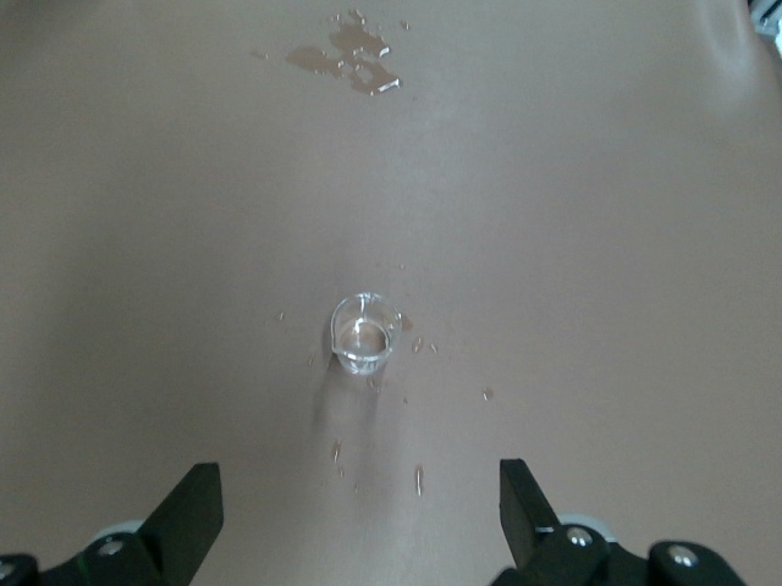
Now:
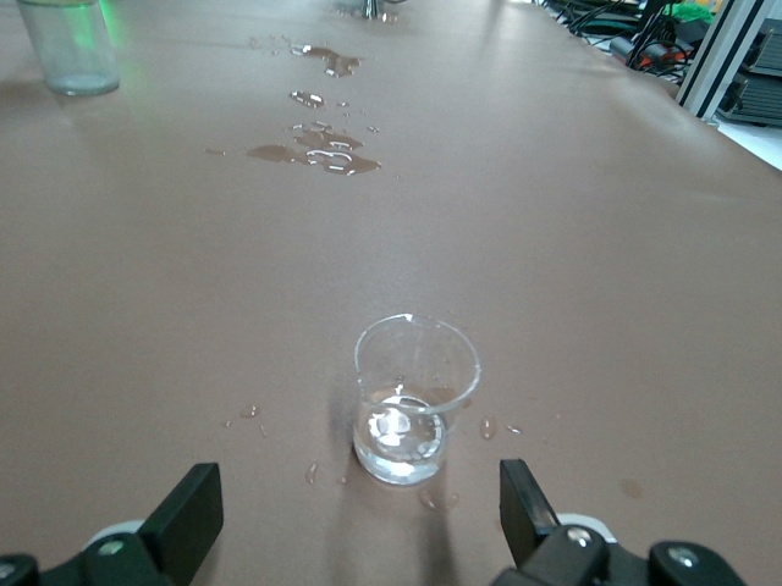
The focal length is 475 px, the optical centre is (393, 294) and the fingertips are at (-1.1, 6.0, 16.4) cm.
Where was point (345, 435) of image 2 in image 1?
[330, 346]
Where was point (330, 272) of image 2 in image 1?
[338, 204]
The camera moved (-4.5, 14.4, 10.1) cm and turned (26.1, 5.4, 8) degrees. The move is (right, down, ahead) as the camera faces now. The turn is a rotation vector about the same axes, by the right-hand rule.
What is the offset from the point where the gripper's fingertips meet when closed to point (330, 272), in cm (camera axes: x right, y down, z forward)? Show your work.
In image 1: (338, 204)
Lens distortion: small
Corrected for the turn = (338, 204) rotated by (-26.1, -5.4, -8) degrees = (293, 437)
Parallax in y = 437 - 272 = 165 px
Pixels from centre = 437 - 294 = 143 px
Depth = (focal length · move down - pixels from centre · move ahead) / parallax = (475 · 14.4 - 143 · 10.1) / 165 = (6840 - 1444.3) / 165 = 5395.7 / 165 = 32.7 cm
Right of the camera = (x - centre x) · depth / focal length = (330 - 393) · 32.7 / 475 = -4.3 cm
Down from the camera = (y - centre y) · depth / focal length = (272 - 294) · 32.7 / 475 = -1.5 cm
Offset = (right, down, depth) - fingertips = (-4.3, -1.5, 32.7) - (-1.1, 6.0, 16.4) = (-3.2, -7.5, 16.3) cm
Between the fingers? no
